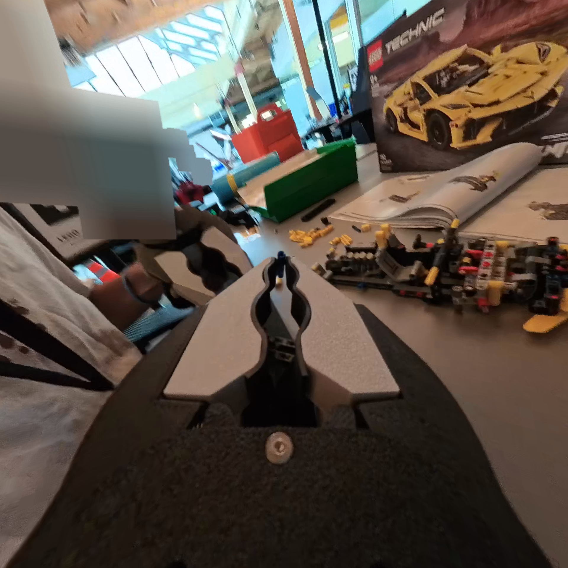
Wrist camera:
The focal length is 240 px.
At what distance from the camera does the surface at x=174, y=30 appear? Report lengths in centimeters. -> 461.8 centimeters.
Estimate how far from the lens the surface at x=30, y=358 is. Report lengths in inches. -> 7.7 inches.
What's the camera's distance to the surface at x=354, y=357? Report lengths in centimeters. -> 7.4 centimeters.
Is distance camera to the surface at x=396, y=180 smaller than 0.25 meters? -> No.
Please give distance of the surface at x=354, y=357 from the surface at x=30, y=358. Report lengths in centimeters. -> 26.3 centimeters.
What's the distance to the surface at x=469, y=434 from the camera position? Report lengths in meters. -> 0.055 meters.
